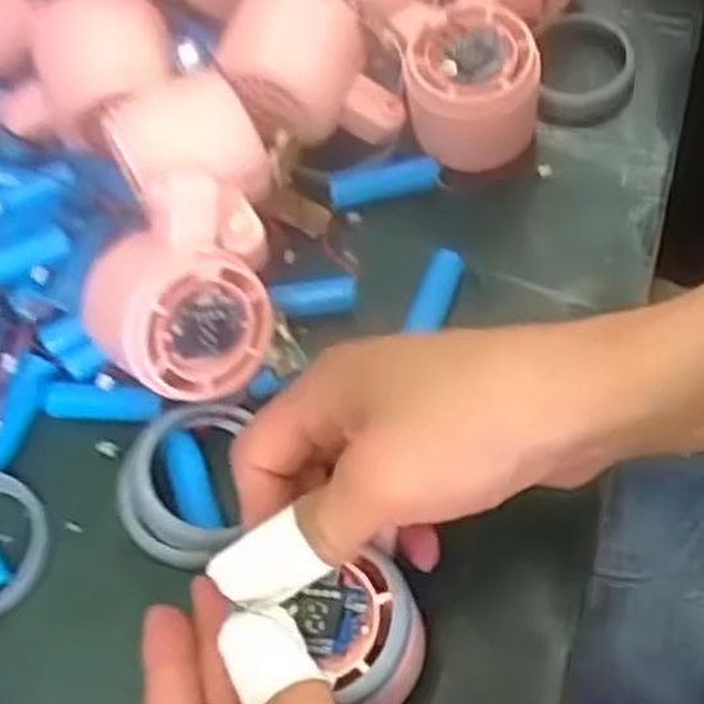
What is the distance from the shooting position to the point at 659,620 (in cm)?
43.0

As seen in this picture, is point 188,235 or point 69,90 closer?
point 188,235

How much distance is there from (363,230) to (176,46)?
0.110 meters

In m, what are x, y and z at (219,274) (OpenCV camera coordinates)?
(-0.048, -0.029, 0.364)

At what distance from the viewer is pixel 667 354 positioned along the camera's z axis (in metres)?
0.272

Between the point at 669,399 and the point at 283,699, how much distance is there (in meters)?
0.142

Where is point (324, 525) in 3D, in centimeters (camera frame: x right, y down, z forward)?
(-0.7, 5.3, 29.0)

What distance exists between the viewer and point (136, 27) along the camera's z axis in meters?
0.416

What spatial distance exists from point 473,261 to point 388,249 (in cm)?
3.9

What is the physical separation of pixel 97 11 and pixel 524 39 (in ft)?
0.588

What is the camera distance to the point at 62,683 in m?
0.366

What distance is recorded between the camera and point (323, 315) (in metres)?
0.411

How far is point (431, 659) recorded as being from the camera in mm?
340

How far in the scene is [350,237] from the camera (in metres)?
0.430

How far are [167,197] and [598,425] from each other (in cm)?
18.9

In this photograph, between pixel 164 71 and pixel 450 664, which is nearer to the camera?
pixel 450 664

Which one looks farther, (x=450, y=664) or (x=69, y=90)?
(x=69, y=90)

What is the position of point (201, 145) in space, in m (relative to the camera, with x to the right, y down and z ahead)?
(-0.058, -0.082, 0.387)

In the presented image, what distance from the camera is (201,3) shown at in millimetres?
450

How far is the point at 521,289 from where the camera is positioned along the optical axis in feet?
1.340

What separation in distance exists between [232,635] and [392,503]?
0.068 meters
